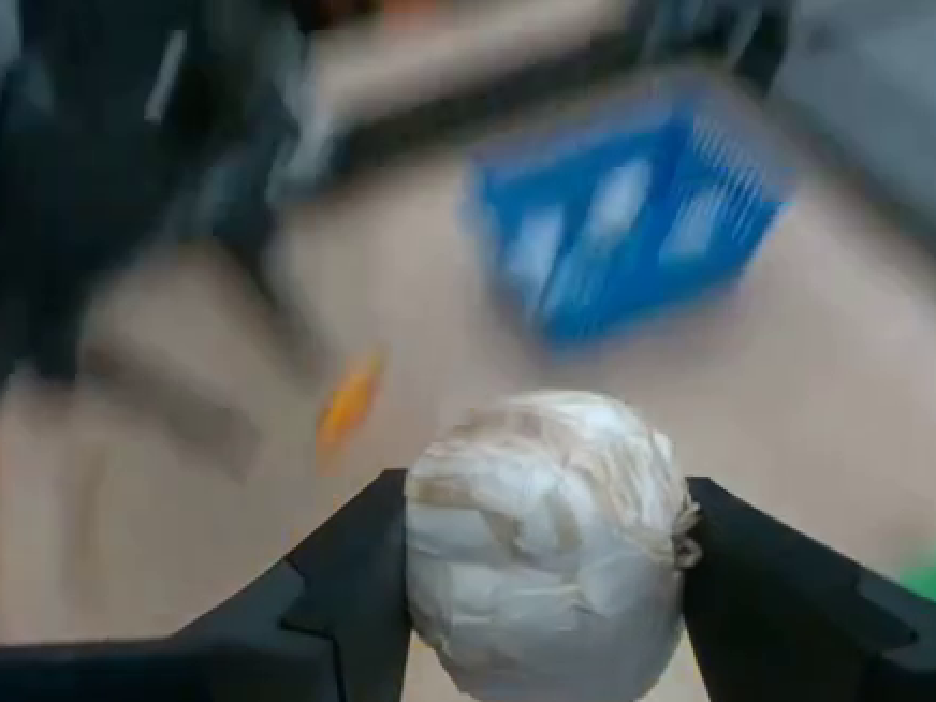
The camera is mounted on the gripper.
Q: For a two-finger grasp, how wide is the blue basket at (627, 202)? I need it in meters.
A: About 0.119 m
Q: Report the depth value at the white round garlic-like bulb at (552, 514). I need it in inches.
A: About 3.6 in
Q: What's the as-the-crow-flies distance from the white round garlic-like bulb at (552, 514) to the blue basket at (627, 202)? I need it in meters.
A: About 0.376 m
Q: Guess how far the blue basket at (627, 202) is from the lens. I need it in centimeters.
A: About 43.4 cm
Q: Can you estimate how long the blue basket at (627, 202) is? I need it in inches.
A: About 8.0 in
